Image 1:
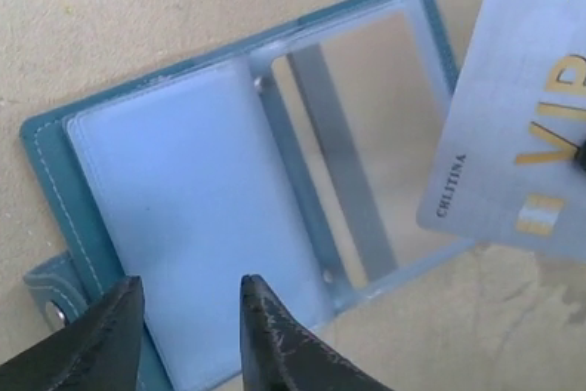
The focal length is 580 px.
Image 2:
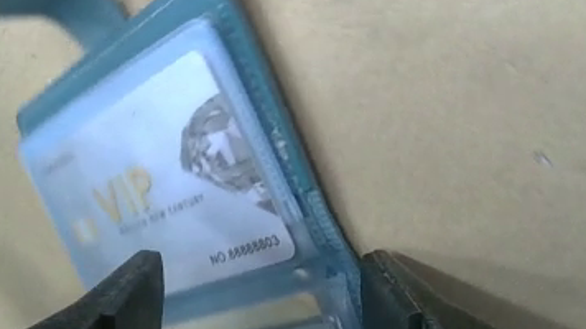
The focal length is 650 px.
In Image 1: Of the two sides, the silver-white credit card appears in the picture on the right.
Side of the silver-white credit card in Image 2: left.
